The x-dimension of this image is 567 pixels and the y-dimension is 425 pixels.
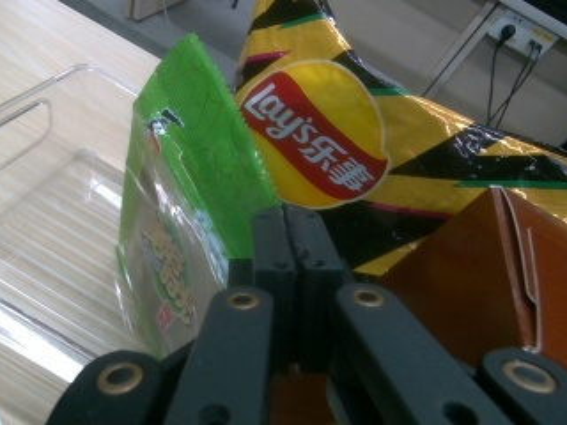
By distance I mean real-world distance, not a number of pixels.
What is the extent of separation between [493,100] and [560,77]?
181mm

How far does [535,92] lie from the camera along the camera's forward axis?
1323mm

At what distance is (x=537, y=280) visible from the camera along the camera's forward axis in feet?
0.259

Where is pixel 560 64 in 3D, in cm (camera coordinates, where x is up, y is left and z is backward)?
(45.2, -84.0, -125.4)

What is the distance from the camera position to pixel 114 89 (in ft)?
0.815

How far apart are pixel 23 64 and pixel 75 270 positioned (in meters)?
0.219

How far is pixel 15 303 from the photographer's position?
0.209 meters

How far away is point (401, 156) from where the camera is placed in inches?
5.13

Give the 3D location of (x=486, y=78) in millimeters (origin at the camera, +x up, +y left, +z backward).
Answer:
(444, -667, -1339)

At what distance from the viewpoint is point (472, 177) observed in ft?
0.408

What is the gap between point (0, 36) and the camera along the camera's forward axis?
336mm

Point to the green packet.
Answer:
(178, 239)

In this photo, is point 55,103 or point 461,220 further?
point 55,103

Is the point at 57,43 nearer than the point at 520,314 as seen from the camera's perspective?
No

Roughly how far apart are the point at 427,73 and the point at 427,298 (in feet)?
4.894

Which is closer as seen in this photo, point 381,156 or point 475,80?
point 381,156

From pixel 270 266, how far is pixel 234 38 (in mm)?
1954

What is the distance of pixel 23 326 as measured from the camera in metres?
0.204
